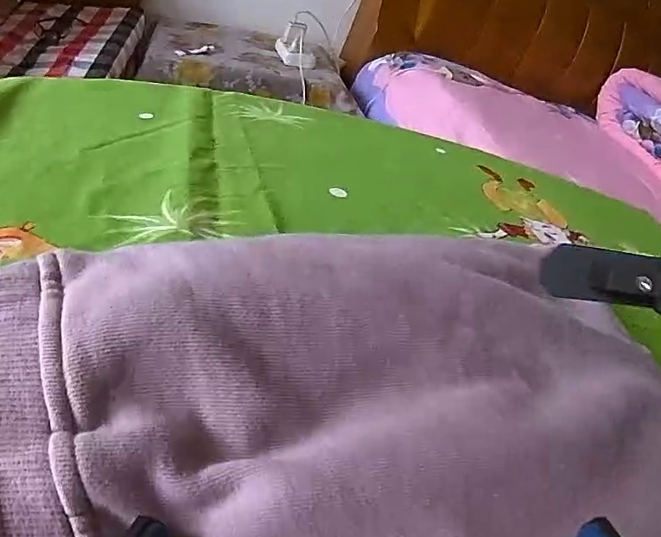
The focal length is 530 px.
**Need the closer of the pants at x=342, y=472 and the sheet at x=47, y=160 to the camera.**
pants

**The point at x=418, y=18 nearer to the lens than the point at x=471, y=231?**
Nope

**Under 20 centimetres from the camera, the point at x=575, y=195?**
Nope

